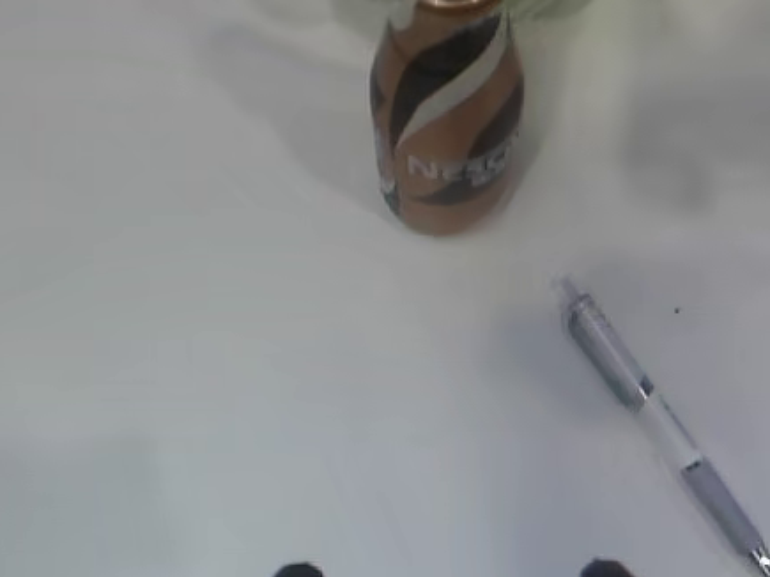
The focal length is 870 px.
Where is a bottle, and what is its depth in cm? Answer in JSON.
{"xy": [446, 75], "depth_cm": 28.0}
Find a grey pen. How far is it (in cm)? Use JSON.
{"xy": [585, 319], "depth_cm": 36.3}
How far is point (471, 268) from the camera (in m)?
0.378
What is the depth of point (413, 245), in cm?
38.0
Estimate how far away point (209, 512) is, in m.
0.350
